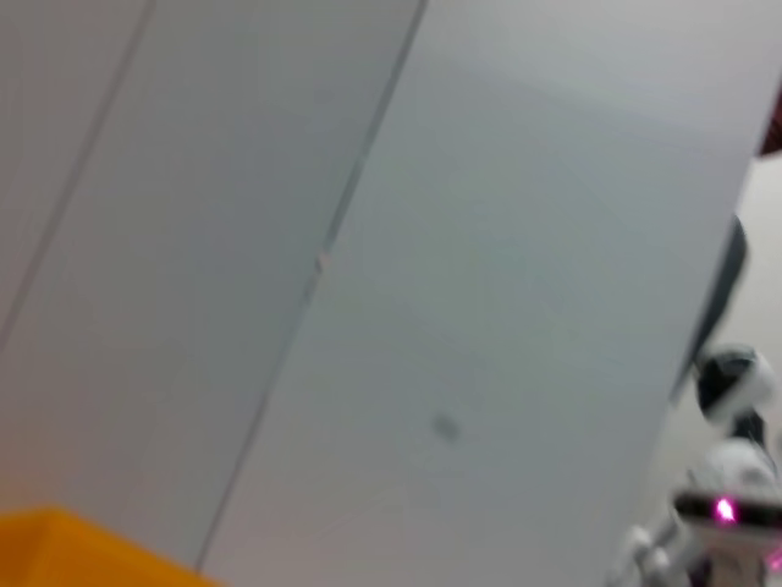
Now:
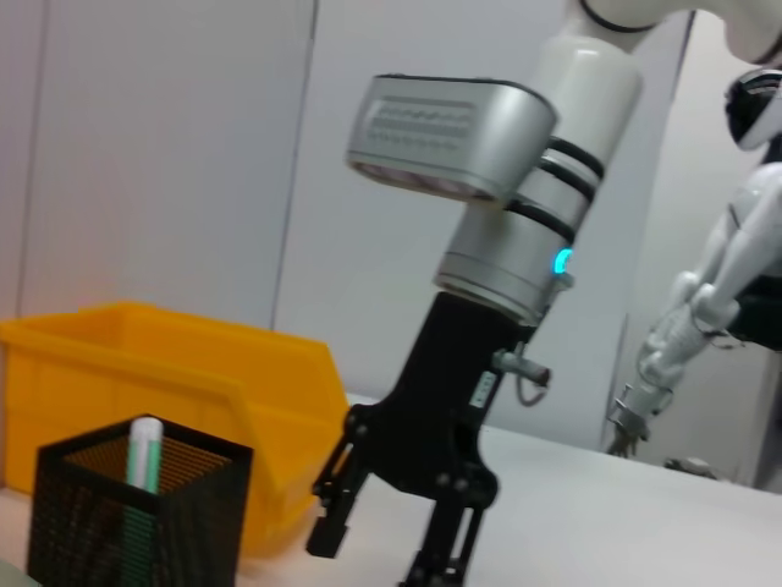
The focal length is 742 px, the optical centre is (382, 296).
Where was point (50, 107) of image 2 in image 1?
[39, 295]
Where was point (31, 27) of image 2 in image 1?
[45, 212]
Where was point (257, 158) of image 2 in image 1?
[243, 364]
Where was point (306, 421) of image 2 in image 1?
out of view
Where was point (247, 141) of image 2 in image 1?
[237, 346]
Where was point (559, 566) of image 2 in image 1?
out of view
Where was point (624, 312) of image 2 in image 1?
out of view
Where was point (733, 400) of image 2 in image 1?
out of view
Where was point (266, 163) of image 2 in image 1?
[251, 369]
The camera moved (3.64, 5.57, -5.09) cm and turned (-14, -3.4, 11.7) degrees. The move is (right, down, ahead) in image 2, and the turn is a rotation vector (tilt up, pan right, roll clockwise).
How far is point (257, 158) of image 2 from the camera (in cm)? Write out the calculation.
In image 1: (243, 364)
Lens distortion: small
With the camera's turn undone = (243, 364) rotated by (14, 3.4, -11.7) degrees = (286, 205)
Shift in y = 205 − 158 = 47 px
Pixels from centre = 205 − 296 = -91 px
Depth = (focal length × move down − pixels from centre × move ahead) / shift = (742 × 5.57 − (-91) × (-5.09)) / 47 = (4132.94 − 463.19) / 47 = 3669.75 / 47 = 78.1 cm
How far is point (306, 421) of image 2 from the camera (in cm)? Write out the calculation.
In image 1: out of view, so can't triangulate
Estimated depth ≈ 57.1 cm
